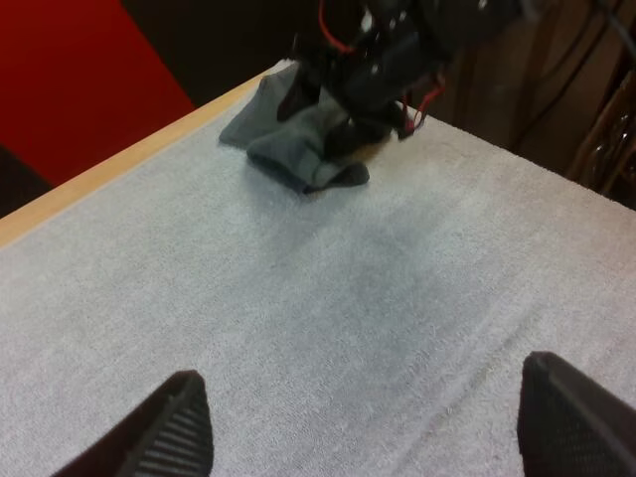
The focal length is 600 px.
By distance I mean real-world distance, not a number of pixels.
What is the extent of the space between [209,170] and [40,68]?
41.7 cm

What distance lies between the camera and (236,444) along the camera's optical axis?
0.498 m

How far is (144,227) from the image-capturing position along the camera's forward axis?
2.210 feet

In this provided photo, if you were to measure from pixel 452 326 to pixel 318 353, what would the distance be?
0.415ft

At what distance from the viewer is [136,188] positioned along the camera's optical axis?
0.718 m

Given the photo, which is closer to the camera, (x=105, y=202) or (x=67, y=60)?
(x=105, y=202)

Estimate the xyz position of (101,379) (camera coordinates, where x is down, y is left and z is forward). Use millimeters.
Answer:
(117, 206, 549)

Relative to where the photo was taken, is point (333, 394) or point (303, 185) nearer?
point (333, 394)

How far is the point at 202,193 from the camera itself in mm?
705

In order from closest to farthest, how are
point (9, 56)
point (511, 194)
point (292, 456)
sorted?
point (292, 456) < point (511, 194) < point (9, 56)

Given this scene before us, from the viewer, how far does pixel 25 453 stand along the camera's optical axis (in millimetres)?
507

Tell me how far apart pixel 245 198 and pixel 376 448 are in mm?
330

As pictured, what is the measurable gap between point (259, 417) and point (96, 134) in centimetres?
76.2

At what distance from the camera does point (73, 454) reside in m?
0.503

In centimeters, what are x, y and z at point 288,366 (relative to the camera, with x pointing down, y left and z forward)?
(10.5, 3.8, 54.4)

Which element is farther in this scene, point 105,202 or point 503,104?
point 503,104

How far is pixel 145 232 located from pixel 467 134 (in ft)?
1.310

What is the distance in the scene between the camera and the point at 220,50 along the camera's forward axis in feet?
3.899

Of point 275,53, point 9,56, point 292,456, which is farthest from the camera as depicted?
point 275,53

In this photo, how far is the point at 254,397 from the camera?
52.6cm

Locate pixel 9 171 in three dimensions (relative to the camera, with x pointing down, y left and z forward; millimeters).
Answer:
(-129, 529, 1006)

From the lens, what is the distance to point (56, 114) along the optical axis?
101.2cm
